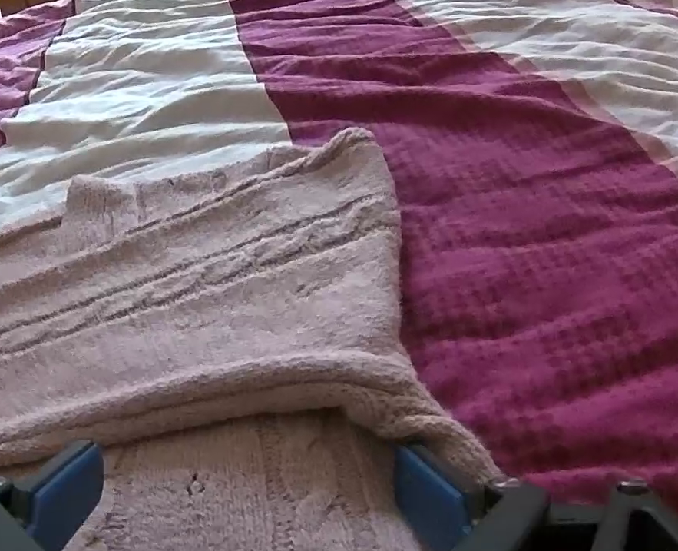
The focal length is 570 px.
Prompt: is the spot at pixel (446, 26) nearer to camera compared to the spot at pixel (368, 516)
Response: No.

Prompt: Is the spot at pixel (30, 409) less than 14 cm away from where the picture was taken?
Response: No.

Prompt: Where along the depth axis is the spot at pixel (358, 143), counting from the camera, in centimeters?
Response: 29.3

